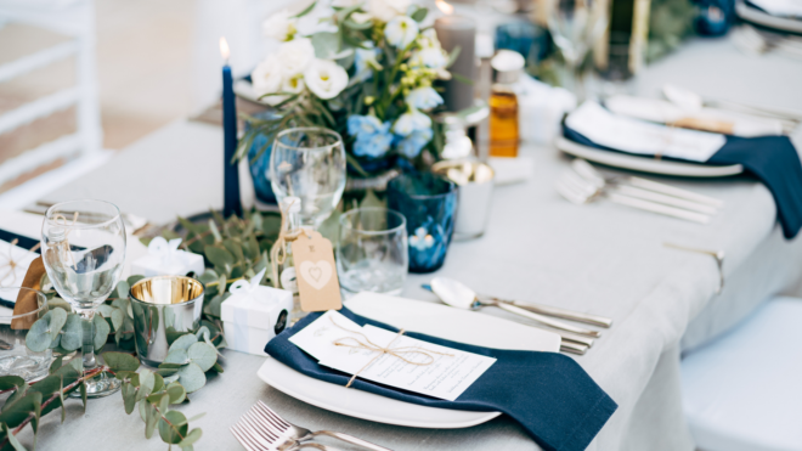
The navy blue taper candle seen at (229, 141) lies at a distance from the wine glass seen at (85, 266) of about 282 mm.
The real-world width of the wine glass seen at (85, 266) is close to 65 mm.
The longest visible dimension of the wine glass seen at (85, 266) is 167 mm.
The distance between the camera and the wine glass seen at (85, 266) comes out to 943 mm.
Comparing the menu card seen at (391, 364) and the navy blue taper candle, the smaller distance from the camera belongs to the menu card.
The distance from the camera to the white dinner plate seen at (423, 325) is 1063 mm.
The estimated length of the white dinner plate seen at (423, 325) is 269 mm.
